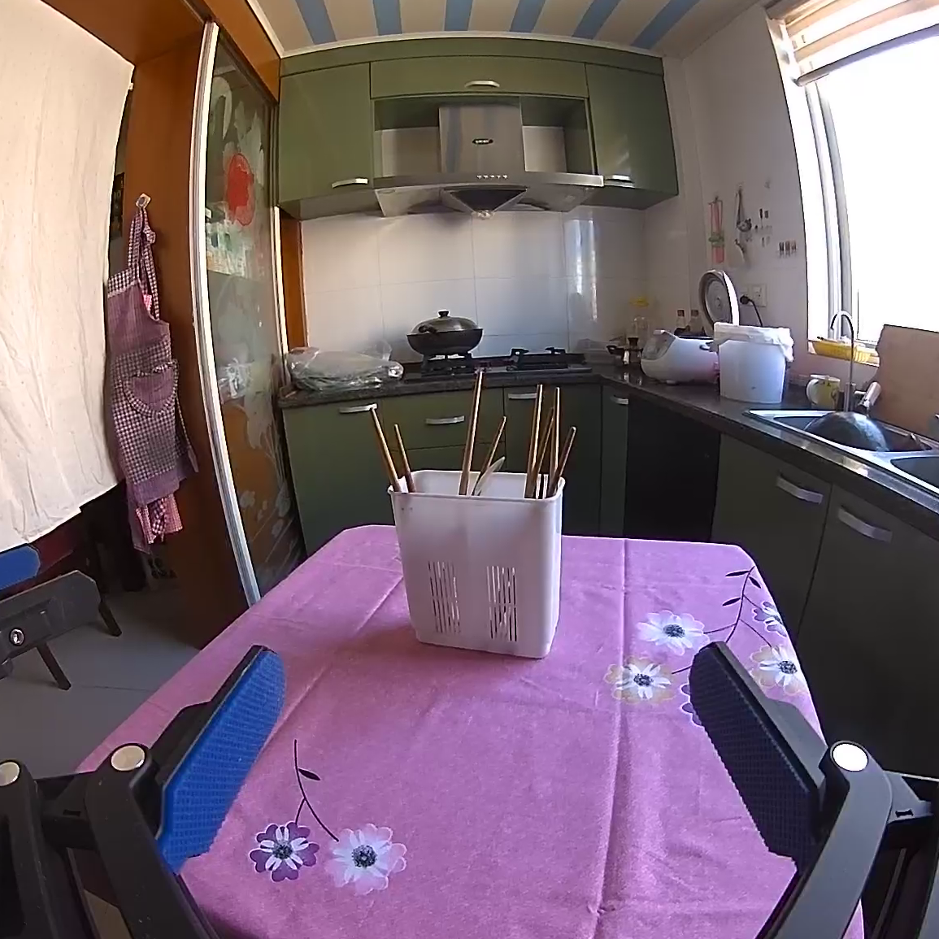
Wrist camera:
The real-world width of the white divided container at (483,560) is close to 5.4 inches.
The estimated depth of the white divided container at (483,560) from the camera is 16.3 inches.
